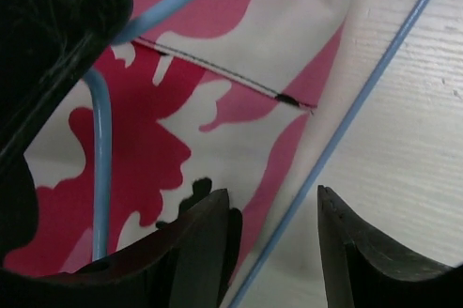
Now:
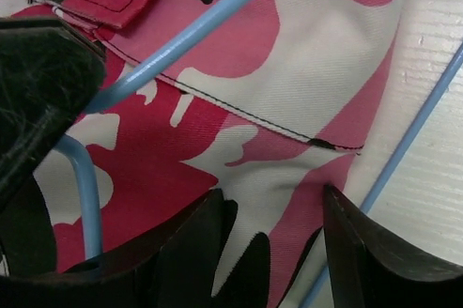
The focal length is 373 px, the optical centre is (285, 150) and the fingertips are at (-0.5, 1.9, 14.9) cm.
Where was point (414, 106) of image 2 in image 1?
[363, 68]
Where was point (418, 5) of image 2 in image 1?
out of view
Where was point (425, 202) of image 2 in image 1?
[373, 151]
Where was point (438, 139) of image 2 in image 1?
[383, 95]
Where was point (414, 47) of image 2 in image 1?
[362, 18]
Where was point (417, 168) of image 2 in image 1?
[367, 120]
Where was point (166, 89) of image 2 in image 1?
[145, 52]
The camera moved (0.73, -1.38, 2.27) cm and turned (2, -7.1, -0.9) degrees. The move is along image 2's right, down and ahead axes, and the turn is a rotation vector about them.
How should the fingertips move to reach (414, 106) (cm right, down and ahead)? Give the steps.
Same point in image 1: (363, 68)
Lens distortion: small
Without the rotation = (363, 68) rotated by (-2, 7.1, 0.9) degrees = (413, 81)
Disparity in y = 81 - 106 = -25 px
Pixels from centre = 81 - 150 = -69 px
Depth = (focal length * move down - pixels from centre * move ahead) / disparity = (373 * (-1.38) - (-69) * 2.27) / (-25) = (-514.74 - (-156.63)) / (-25) = -358.11 / (-25) = 14.3 cm
Right of the camera = (x - centre x) * depth / focal length = (414 - 285) * 14.3 / 373 = 4.9 cm
Down from the camera = (y - centre y) * depth / focal length = (106 - 150) * 14.3 / 373 = -1.7 cm
Offset = (right, down, depth) - fingertips = (4.9, -1.7, 14.3) - (-0.5, 1.9, 14.9) = (5.4, -3.6, -0.6) cm
If I closed now, would that point be between the fingertips? no
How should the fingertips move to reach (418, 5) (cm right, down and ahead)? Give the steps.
Same point in image 1: out of view, so can't triangulate
Depth by eye: about 14.7 cm
Right of the camera = (x - centre x) * depth / focal length = (418 - 285) * 14.7 / 373 = 5.2 cm
Down from the camera = (y - centre y) * depth / focal length = (5 - 150) * 14.7 / 373 = -5.7 cm
Offset = (right, down, depth) - fingertips = (5.2, -5.7, 14.7) - (-0.5, 1.9, 14.9) = (5.7, -7.6, -0.2) cm
If I closed now, would that point be between the fingertips? no
